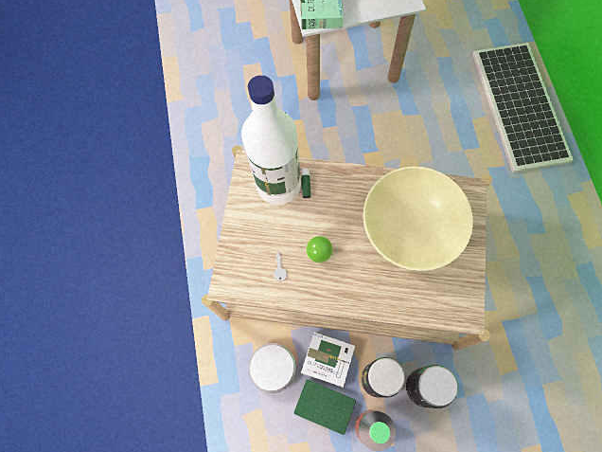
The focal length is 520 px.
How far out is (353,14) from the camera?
92.4 cm

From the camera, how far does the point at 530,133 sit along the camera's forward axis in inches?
42.71

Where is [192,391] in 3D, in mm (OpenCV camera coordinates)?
(-318, 486, 1580)

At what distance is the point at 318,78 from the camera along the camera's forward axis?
3.509 feet

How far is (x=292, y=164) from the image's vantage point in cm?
76.2

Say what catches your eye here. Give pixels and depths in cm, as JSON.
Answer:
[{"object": "box", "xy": [327, 359], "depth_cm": 94.8}, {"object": "ball", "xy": [319, 249], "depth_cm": 81.7}, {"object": "jar", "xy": [382, 378], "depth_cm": 83.1}, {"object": "battery", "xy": [306, 183], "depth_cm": 88.1}]

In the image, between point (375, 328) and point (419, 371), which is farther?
point (375, 328)

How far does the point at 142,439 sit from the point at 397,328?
3.111 feet

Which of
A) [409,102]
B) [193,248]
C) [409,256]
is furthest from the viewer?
[409,102]

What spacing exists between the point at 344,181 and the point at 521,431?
54.1 centimetres

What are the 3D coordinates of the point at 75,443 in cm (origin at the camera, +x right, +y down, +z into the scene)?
(-64.1, 61.8, 154.9)

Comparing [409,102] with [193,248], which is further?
[409,102]

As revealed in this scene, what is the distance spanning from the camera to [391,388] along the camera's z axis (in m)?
0.826

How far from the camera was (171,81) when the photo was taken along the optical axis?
1168 mm

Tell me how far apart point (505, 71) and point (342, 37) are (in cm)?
37.6

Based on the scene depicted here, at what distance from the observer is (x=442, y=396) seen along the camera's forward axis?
83.0cm

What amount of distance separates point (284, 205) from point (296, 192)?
3.0 centimetres

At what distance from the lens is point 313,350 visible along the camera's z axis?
3.129ft
